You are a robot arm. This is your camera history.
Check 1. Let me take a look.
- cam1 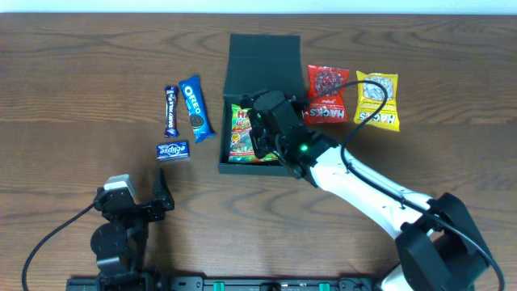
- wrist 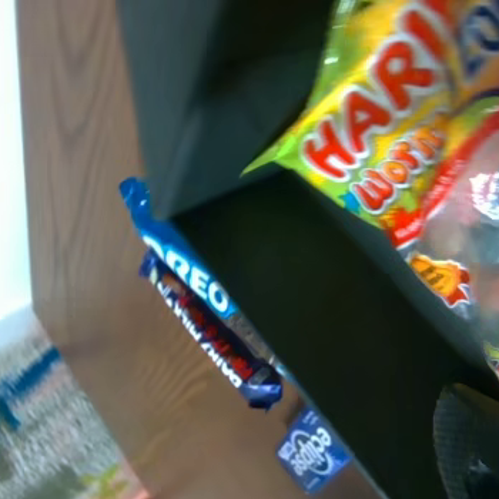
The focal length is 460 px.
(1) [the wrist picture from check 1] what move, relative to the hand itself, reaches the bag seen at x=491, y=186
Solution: 88 millimeters to the right / 32 millimeters up / 66 millimeters forward
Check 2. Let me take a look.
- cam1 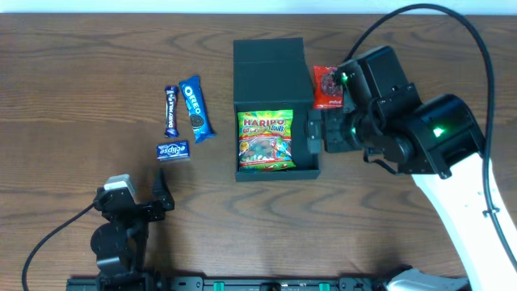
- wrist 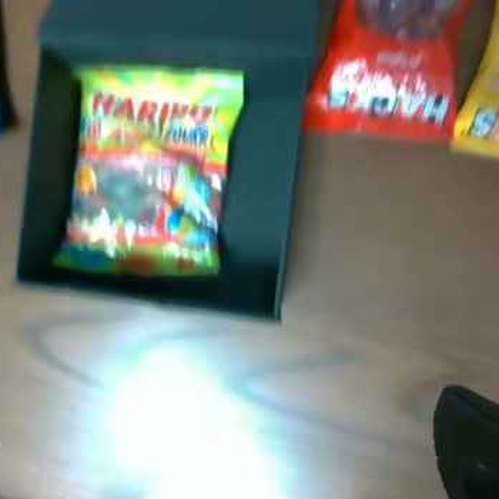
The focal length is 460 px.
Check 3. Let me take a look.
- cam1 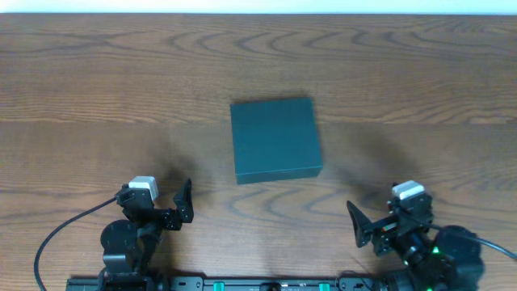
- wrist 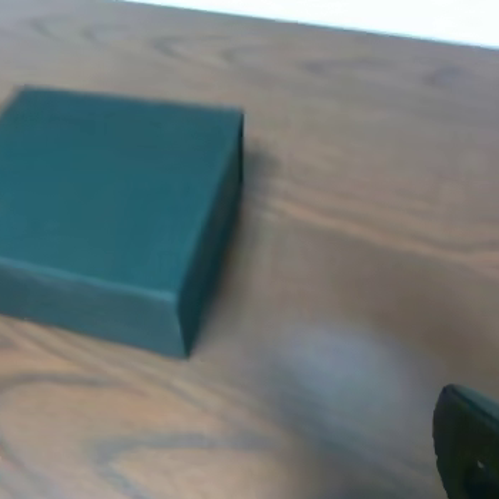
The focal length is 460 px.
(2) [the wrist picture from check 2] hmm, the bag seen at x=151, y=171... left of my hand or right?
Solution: left
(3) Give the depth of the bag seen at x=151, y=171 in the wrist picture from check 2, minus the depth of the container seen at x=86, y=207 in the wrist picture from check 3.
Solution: 70 millimeters
